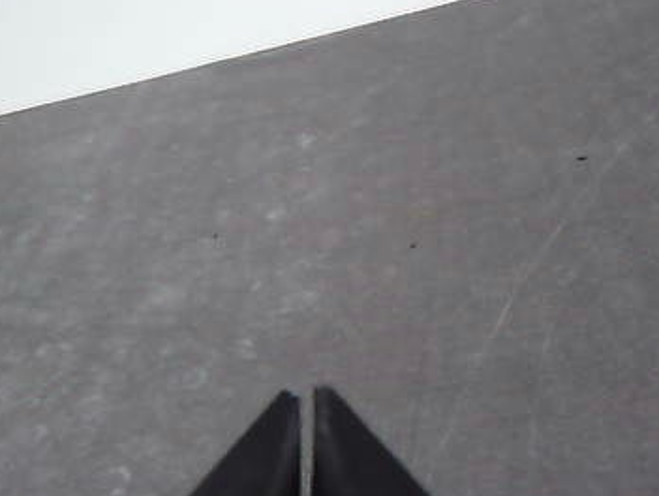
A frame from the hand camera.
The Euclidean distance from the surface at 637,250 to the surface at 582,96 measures 16.3 cm.
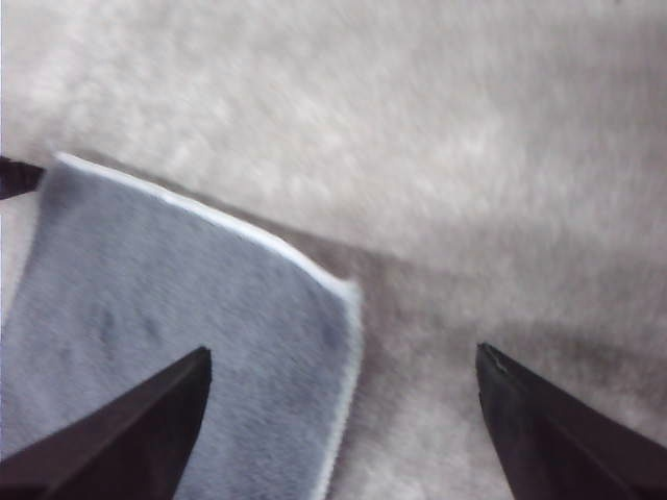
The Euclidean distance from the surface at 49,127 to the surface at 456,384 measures 30.0 cm.
